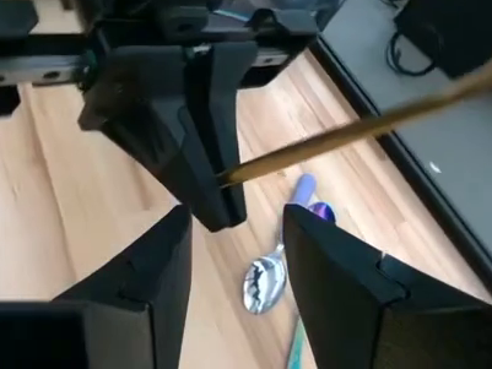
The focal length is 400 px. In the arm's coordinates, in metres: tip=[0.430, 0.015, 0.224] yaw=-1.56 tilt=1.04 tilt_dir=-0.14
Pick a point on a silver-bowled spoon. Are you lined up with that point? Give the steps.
Silver-bowled spoon: at (266, 272)
Where the gripper would land if lowered vertically: (142, 368)
Gap right in the image ≈ 0.104 m
Gap up in the image ≈ 0.081 m
Image right, in the arm's axes = (cos(yaw), sin(yaw)) = (cos(-1.56), sin(-1.56)) = (0.011, -1.000)
Image up, in the arm's axes = (-sin(yaw), cos(yaw)) = (1.000, 0.011)
Move = gap right × image right + gap up × image up = 0.104 × (0.011, -1.000) + 0.081 × (1.000, 0.011) = (0.082, -0.103) m
Target = tip + move = (0.430, 0.015) + (0.082, -0.103) = (0.512, -0.088) m
Length of the move = √(0.082² + (-0.103)²) = 0.132 m
Lined up (within 0.02 m)? 0.132 ≥ 0.02, so no
